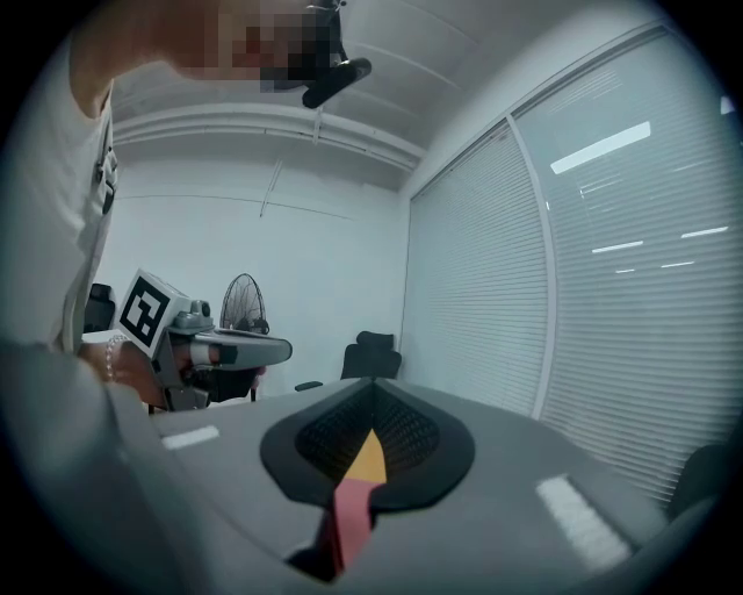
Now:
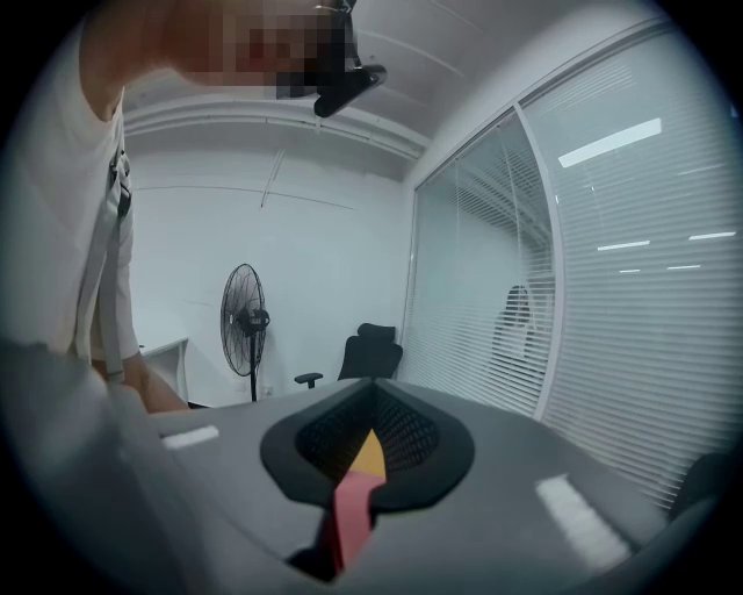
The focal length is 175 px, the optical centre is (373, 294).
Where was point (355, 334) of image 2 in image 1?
[354, 342]
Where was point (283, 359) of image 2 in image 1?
[283, 369]
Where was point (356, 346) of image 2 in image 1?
[356, 354]
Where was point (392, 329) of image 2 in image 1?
[391, 337]
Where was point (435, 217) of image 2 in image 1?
[431, 227]
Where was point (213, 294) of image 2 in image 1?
[212, 303]
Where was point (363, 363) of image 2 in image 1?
[363, 370]
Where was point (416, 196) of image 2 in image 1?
[411, 206]
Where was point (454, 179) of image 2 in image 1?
[449, 189]
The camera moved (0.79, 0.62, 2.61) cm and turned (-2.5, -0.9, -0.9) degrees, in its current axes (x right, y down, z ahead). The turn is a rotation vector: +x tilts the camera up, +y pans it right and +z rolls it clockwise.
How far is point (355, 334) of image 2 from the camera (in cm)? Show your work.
In image 1: (354, 342)
Lens distortion: small
Without the rotation = (354, 342) rotated by (2.5, 0.9, 0.9) degrees = (356, 334)
Shift in x = 356 − 355 = 1 px, too small to triangulate
Depth by eye ≈ 159.6 cm
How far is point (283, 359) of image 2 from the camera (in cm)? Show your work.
In image 1: (283, 369)
Lens distortion: too large to triangulate
Depth by eye ≈ 138.4 cm
